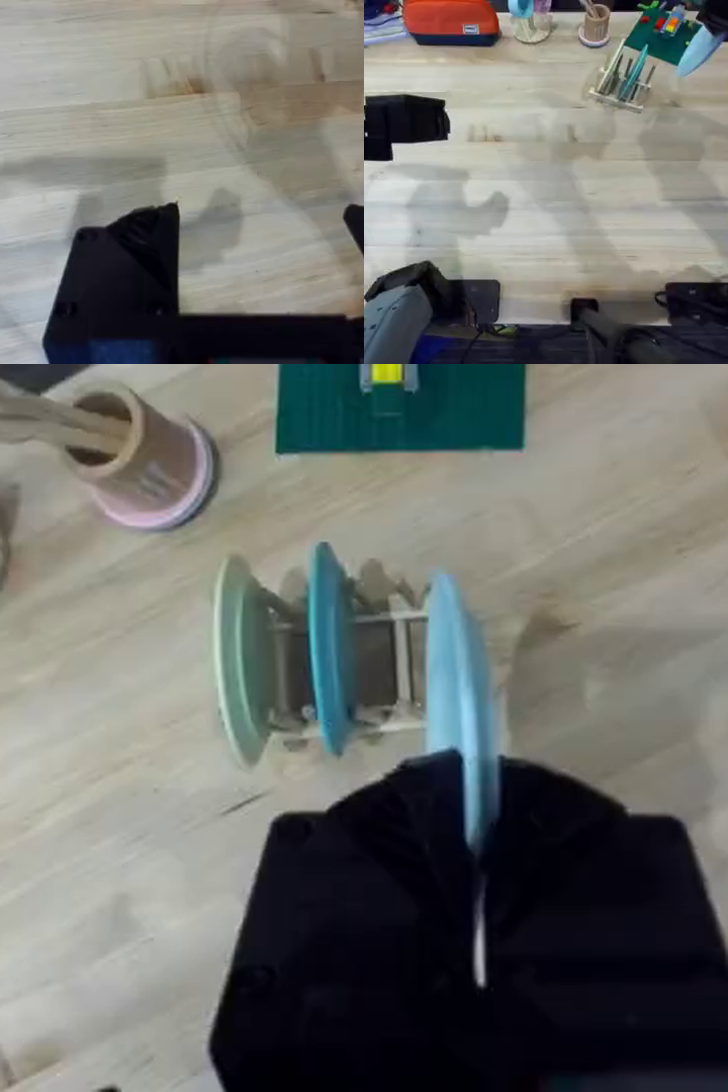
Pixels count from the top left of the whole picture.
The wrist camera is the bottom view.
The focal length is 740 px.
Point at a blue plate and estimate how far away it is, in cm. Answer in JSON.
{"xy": [326, 647], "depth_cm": 34.7}
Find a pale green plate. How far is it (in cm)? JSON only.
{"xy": [239, 658], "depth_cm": 35.9}
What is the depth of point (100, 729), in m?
0.48
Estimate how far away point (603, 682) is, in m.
0.45
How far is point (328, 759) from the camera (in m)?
0.46
